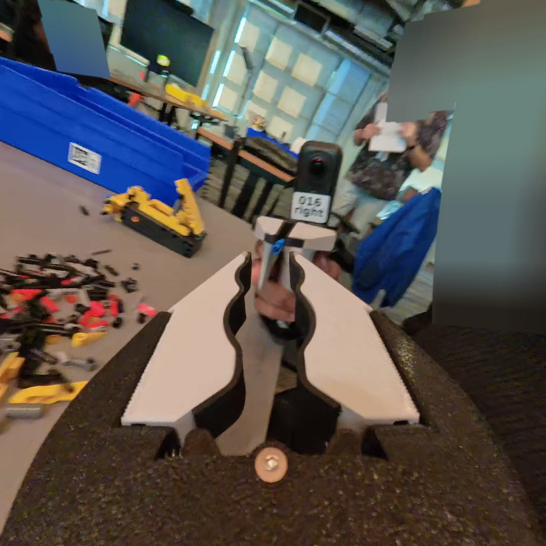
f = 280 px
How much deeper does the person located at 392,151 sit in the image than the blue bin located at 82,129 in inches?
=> 58
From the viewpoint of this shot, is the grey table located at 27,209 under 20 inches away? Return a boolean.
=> true
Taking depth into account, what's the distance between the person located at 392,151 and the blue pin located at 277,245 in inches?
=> 80
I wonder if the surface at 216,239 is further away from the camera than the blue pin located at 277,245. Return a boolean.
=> true
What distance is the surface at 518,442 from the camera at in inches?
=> 6
